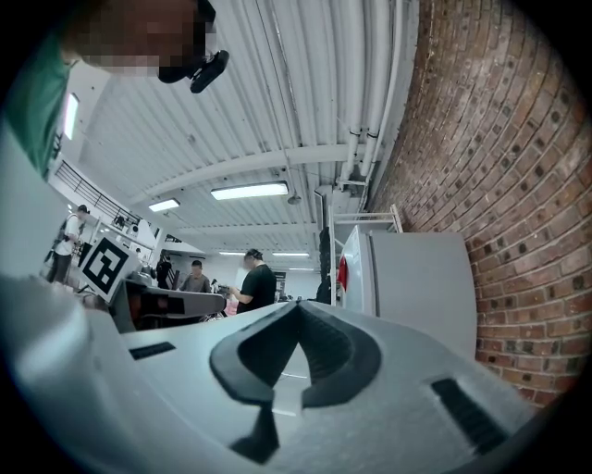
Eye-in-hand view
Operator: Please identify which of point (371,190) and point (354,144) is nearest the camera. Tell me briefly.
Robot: Closer: point (354,144)
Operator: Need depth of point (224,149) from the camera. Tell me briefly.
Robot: Close to 1.62 m.
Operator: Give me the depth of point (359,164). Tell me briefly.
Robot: Estimated at 1.47 m.
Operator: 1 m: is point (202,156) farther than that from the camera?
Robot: yes
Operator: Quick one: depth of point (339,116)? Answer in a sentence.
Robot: I'd estimate 1.20 m.
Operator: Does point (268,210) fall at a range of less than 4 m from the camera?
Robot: yes
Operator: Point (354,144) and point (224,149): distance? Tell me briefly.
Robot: Roughly 1.65 m.
